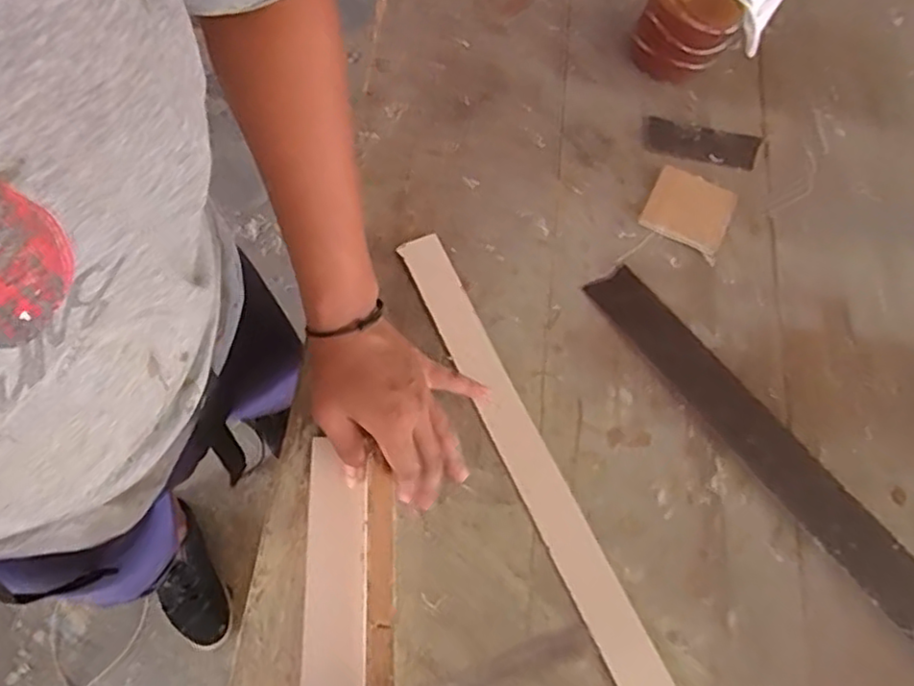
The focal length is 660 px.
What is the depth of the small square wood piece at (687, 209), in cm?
60.6
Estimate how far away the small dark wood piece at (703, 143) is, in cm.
64.3
